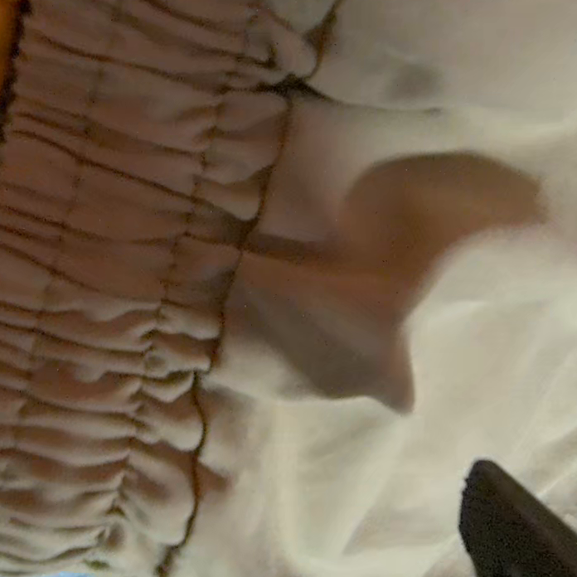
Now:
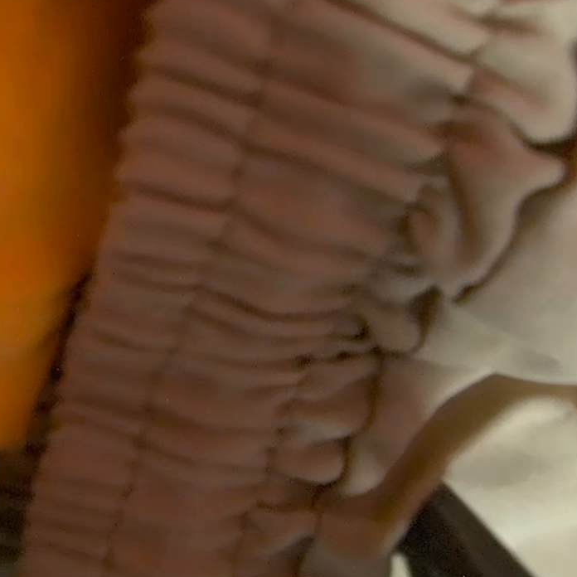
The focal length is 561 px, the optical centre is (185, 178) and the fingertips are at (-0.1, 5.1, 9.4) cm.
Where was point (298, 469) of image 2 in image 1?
[221, 200]
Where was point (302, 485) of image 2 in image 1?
[226, 220]
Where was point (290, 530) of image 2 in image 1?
[215, 260]
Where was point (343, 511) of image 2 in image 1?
[262, 251]
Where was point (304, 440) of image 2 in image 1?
[225, 173]
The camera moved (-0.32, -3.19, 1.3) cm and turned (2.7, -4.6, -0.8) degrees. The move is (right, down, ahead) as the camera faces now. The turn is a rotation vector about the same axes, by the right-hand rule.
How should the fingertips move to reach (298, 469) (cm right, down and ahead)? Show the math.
Match in image 1: (221, 200)
Lens distortion: small
Corrected for the turn = (221, 200) rotated by (-2.7, 4.6, 0.8) degrees = (266, 228)
Shift in y = 228 - 469 = -241 px
Pixels from centre = 228 - 178 = 50 px
Depth = (focal length * move down - pixels from centre * move ahead) / shift = (561 * (-3.19) - 50 * 1.3) / (-241) = (-1789.59 - 65) / (-241) = -1854.59 / (-241) = 7.7 cm
Right of the camera ~ 1.6 cm
Down from the camera ~ 3.8 cm
Offset = (right, down, depth) - fingertips = (1.6, 3.8, 7.7) - (-0.1, 5.1, 9.4) = (1.7, -1.3, -1.7) cm
Is that point where the fingertips would close? no
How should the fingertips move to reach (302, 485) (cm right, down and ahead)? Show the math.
Match in image 1: (226, 220)
Lens distortion: small
Corrected for the turn = (226, 220) rotated by (-2.7, 4.6, 0.8) degrees = (271, 248)
Shift in y = 248 - 485 = -237 px
Pixels from centre = 248 - 178 = 70 px
Depth = (focal length * move down - pixels from centre * move ahead) / shift = (561 * (-3.19) - 70 * 1.3) / (-237) = (-1789.59 - 91) / (-237) = -1880.59 / (-237) = 7.9 cm
Right of the camera ~ 1.7 cm
Down from the camera ~ 4.1 cm
Offset = (right, down, depth) - fingertips = (1.7, 4.1, 7.9) - (-0.1, 5.1, 9.4) = (1.8, -1.0, -1.5) cm
Is that point where the fingertips would close? maybe
